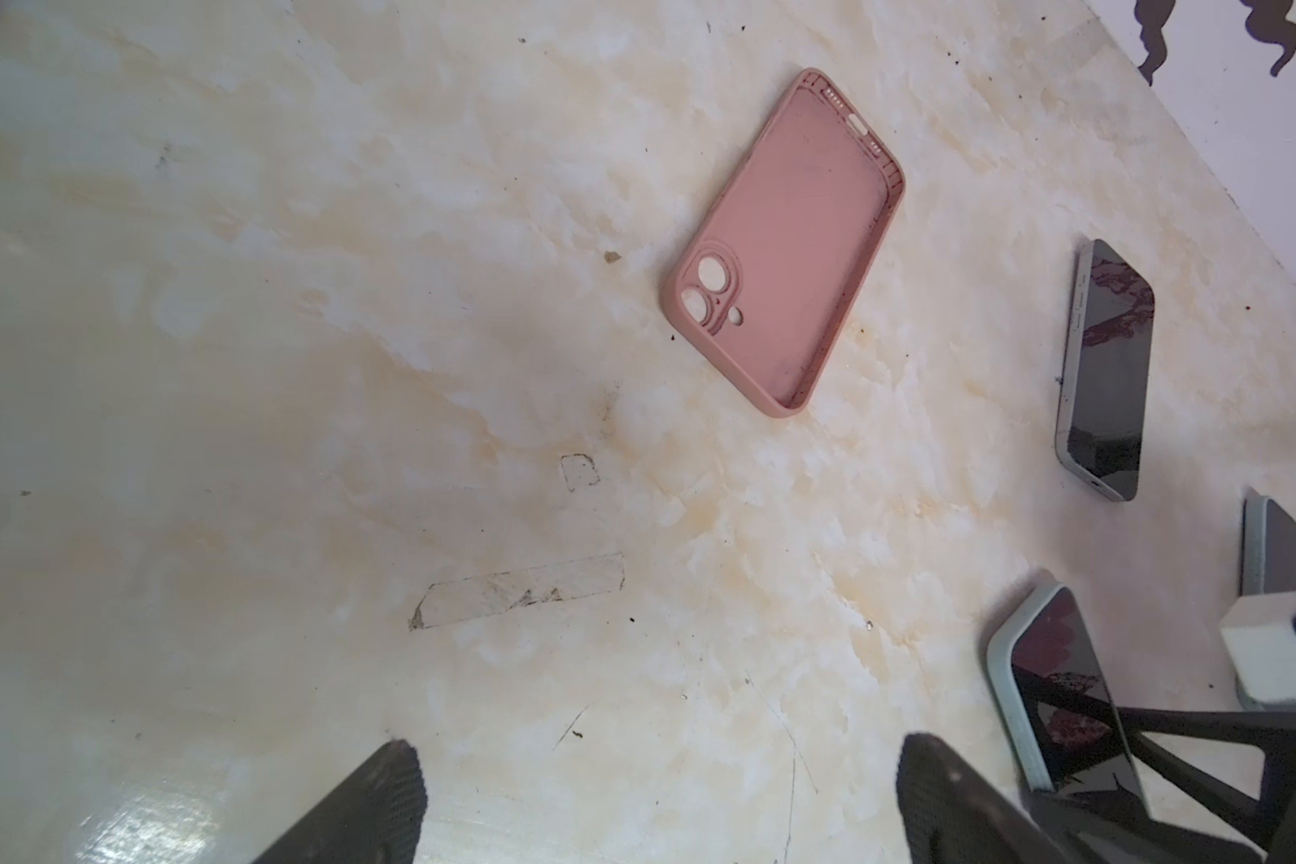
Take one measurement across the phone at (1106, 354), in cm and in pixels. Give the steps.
Physical span ≈ 15.0 cm
Edge pixels: (1094, 488), (1116, 252)
Span in the image = √((1116 - 1094)² + (488 - 252)²) = 237 px
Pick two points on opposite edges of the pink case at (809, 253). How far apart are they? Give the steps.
Physical span ≈ 7.6 cm
Edge pixels: (720, 195), (859, 286)
Span in the image = √((859 - 720)² + (286 - 195)²) = 166 px
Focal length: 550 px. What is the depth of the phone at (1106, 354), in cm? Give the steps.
Distance = focal length · physical span / span in the image = 550 · 15.0 / 237 = 34.8 cm
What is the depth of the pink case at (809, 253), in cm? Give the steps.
Distance = focal length · physical span / span in the image = 550 · 7.6 / 166 = 25.2 cm
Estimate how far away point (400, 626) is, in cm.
16.0
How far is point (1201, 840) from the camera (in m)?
0.20
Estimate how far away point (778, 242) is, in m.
0.24
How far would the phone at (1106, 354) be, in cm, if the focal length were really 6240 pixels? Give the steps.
Distance = focal length · physical span / span in the image = 6240 · 15.0 / 237 = 394.9 cm
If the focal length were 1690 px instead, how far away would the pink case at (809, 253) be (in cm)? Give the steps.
Distance = focal length · physical span / span in the image = 1690 · 7.6 / 166 = 77.4 cm
